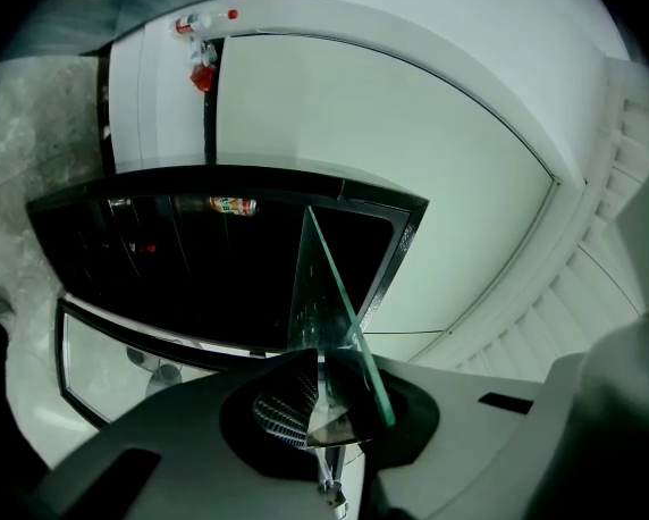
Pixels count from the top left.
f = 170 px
Report the depth value at the spot at <213, 136>. Measure in cm.

Around 53.9 centimetres

Does the spot at <342, 198> fall at a range of less than 21 centimetres from the camera? (yes/no)

Yes

Judging from the image, how far is the spot at <472, 284> from the spot at <342, 198> (cm)?

Around 145.3 centimetres

Find the depth of the spot at <334, 125>. Measure in cm.

Around 52.2 centimetres

